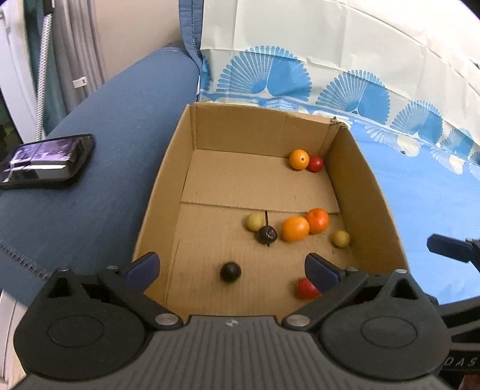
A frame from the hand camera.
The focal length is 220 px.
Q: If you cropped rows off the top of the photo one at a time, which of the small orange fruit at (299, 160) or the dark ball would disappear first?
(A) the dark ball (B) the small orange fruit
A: B
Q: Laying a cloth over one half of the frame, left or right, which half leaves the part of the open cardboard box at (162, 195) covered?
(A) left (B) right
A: A
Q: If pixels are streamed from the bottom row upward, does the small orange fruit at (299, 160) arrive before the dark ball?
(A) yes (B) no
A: B
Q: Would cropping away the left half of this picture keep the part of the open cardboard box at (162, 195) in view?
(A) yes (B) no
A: B
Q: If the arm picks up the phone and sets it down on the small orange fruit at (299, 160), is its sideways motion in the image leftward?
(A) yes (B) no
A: B
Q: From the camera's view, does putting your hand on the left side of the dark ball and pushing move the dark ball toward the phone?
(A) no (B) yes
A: A
